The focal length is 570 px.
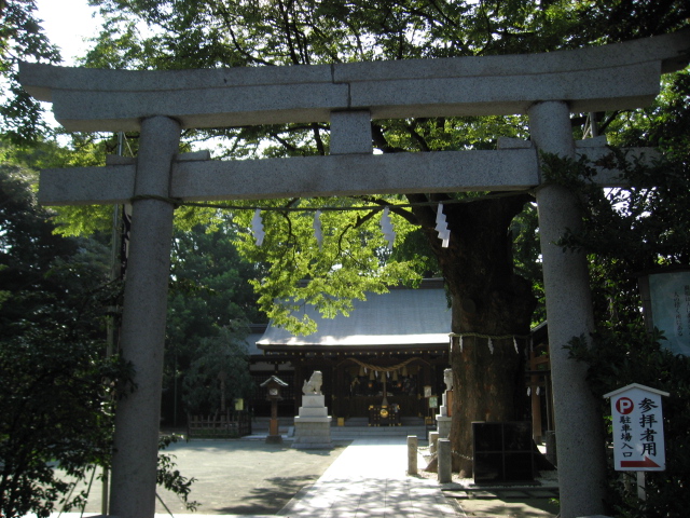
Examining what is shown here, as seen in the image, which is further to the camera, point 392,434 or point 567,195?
point 392,434

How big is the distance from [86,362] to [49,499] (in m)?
1.15

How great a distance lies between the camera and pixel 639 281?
208 inches

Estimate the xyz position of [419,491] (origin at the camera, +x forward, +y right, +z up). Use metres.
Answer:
(9.91, 1.29, -4.01)

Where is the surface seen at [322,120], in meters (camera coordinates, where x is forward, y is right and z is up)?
(6.00, -0.23, 1.45)

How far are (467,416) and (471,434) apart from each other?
334mm

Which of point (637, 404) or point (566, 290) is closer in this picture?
point (637, 404)

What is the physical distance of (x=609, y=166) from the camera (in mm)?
5277

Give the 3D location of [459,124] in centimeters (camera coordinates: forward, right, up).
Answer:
(1038, 208, 243)

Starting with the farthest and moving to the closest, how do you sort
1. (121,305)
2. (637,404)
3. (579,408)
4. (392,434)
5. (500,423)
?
(392,434), (500,423), (121,305), (579,408), (637,404)

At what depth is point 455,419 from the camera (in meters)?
11.2

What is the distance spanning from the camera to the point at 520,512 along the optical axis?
26.8 ft

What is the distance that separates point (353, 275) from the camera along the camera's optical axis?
1440 cm

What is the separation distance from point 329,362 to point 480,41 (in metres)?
18.2

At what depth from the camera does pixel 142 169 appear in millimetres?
5684

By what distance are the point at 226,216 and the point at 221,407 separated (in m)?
9.82

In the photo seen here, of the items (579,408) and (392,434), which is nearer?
(579,408)

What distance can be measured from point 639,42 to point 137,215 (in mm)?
5167

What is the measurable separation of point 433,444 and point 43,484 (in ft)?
31.2

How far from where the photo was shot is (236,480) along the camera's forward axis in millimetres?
11750

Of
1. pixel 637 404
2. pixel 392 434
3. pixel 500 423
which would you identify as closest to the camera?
pixel 637 404

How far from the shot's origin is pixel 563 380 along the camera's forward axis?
511 centimetres

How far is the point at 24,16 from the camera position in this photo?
27.2ft
